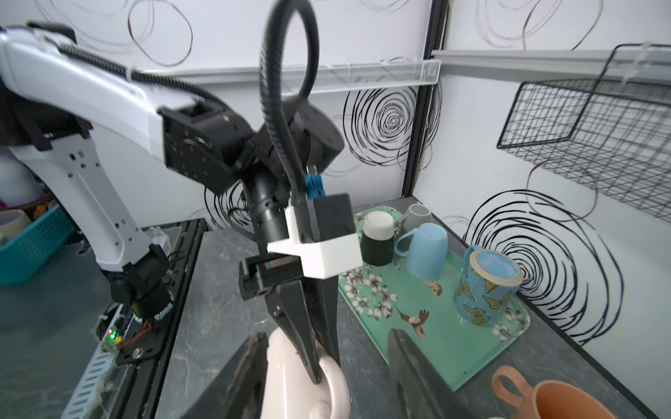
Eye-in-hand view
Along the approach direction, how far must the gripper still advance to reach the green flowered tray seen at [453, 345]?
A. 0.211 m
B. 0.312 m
A
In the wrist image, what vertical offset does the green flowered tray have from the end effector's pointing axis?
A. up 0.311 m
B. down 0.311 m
B
